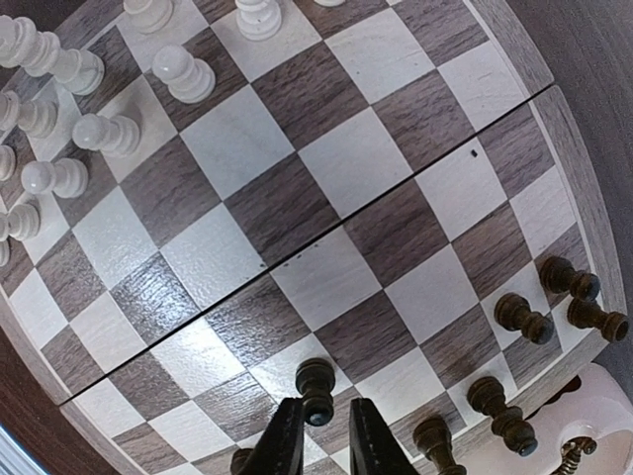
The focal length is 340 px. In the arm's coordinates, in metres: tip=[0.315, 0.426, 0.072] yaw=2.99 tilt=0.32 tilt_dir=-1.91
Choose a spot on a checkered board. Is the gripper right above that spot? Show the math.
Checkered board: at (287, 217)
Going straight down, the gripper lands at: (323, 385)
Gap right in the picture ≈ -0.010 m
Gap up in the picture ≈ 0.059 m
Picture right, in the arm's axes = (cos(yaw), sin(yaw)) = (cos(2.99), sin(2.99)) = (-0.989, 0.151)
Picture up, in the arm's axes = (-sin(yaw), cos(yaw)) = (-0.151, -0.989)
Move = gap right * picture right + gap up * picture up = -0.010 * (-0.989, 0.151) + 0.059 * (-0.151, -0.989) = (0.001, -0.060) m
Target = tip + move = (0.315, 0.426) + (0.001, -0.060) = (0.316, 0.366) m
Distance to move = sqrt(0.001^2 + (-0.060)^2) = 0.060 m
Lined up (within 0.02 m)? 0.060 >= 0.02, so no
